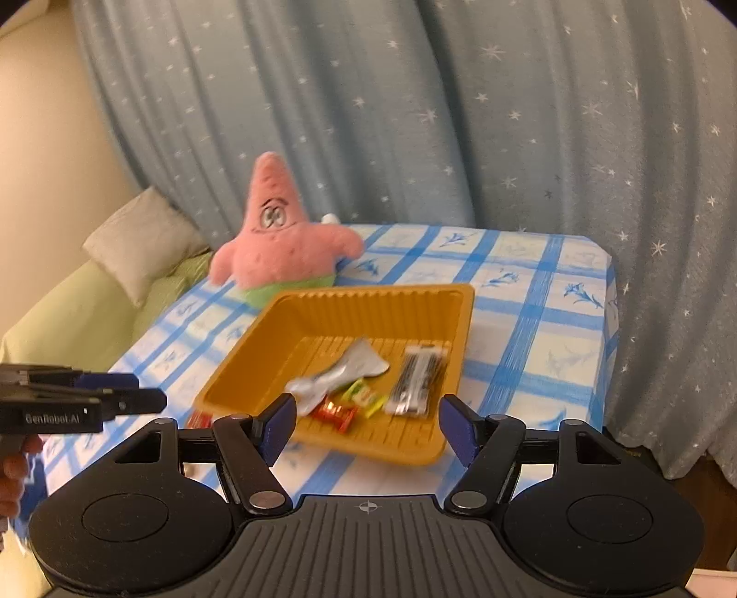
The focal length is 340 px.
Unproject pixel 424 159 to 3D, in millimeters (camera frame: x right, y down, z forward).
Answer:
(104, -286, 570)

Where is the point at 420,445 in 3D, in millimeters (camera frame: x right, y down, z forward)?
(50, 120, 308)

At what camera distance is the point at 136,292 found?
112.0cm

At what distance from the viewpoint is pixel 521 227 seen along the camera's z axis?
0.633m

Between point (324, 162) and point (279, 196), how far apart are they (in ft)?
1.119

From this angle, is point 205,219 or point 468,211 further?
point 205,219

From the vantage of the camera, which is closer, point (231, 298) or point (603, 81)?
point (603, 81)

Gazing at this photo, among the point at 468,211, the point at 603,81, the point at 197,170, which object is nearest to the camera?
the point at 603,81

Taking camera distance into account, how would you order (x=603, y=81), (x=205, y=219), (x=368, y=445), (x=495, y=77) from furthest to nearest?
(x=205, y=219)
(x=495, y=77)
(x=603, y=81)
(x=368, y=445)

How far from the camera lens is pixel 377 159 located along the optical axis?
2.458 feet

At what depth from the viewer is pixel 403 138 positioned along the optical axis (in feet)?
1.842

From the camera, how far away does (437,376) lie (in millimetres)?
353

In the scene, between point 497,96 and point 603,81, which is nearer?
point 603,81

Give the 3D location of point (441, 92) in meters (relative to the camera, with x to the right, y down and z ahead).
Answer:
(0.126, -0.384, 0.485)

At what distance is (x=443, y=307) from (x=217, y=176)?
96.5 centimetres

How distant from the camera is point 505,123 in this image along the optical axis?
51.6 cm

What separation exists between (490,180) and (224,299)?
23.09 inches

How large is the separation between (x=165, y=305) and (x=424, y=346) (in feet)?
3.293

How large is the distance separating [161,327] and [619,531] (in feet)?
2.621

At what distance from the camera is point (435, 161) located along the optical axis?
56.1 centimetres

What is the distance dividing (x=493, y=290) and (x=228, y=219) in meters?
1.054

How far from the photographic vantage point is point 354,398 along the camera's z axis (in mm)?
360

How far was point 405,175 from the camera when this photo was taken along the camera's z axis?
623mm
